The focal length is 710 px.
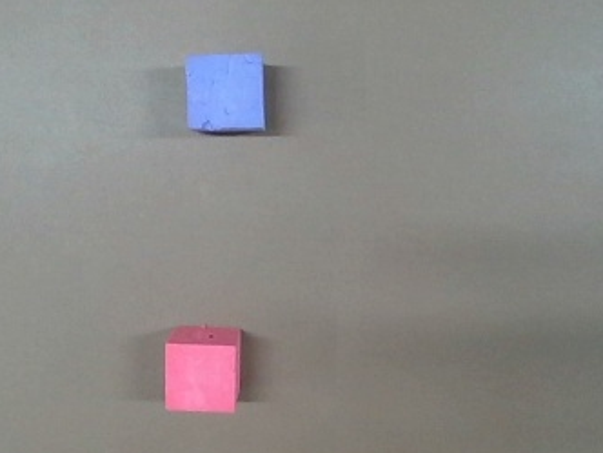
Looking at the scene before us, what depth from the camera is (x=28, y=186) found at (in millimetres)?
627

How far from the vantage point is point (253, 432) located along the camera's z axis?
2.141ft

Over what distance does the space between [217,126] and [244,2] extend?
0.123 m

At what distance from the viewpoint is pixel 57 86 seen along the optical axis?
2.035ft

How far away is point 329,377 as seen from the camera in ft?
2.132

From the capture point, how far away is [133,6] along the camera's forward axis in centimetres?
61.6

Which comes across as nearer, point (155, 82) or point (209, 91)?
point (209, 91)

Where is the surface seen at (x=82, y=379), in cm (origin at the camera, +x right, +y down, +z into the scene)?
(-20.5, 14.3, 64.4)

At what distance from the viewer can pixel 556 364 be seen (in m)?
0.654

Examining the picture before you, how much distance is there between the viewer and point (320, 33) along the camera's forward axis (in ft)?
2.044

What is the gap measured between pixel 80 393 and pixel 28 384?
0.166ft

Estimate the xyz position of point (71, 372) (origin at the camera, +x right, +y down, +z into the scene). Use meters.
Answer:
(-0.215, 0.136, 0.643)

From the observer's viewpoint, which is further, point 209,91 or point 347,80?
point 347,80

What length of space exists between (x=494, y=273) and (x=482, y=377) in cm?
9.7

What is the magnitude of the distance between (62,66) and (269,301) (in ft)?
0.918

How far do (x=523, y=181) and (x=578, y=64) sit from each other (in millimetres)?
110

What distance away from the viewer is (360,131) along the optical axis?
2.072 feet

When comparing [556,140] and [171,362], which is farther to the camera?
[556,140]

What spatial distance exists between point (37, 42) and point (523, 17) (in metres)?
0.427

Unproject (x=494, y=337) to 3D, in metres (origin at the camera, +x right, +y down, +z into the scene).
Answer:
(0.176, 0.102, 0.651)

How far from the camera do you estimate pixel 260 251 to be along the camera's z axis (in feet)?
2.094
